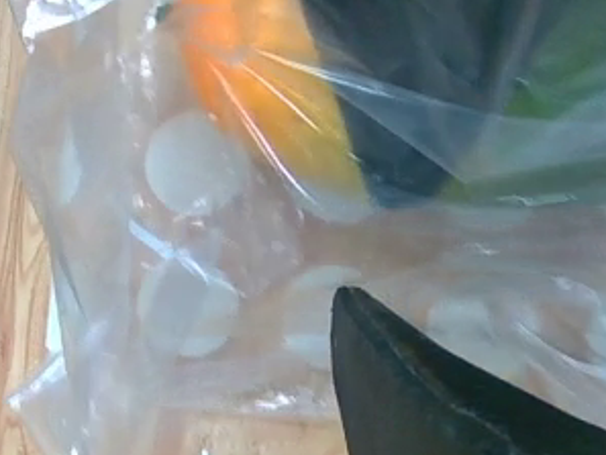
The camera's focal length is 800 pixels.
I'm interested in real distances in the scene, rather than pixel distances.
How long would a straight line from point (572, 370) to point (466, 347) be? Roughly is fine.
It comes to 1 inch.
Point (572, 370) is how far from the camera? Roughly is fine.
I'd estimate 9 inches.
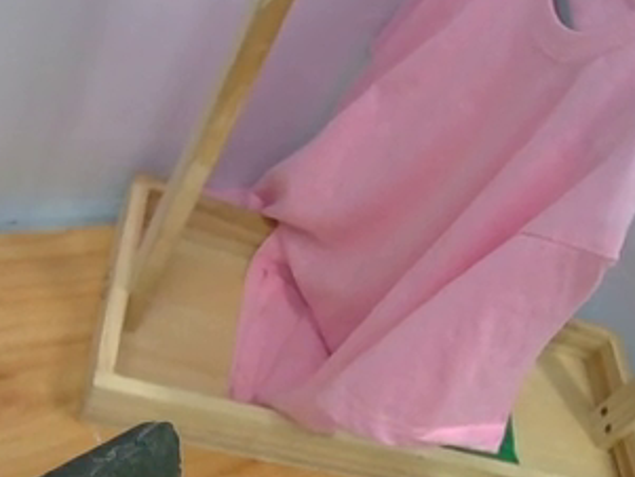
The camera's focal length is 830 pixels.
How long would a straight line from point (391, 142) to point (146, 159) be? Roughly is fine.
It comes to 10 inches.
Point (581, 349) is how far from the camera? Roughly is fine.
I'd estimate 37 inches.
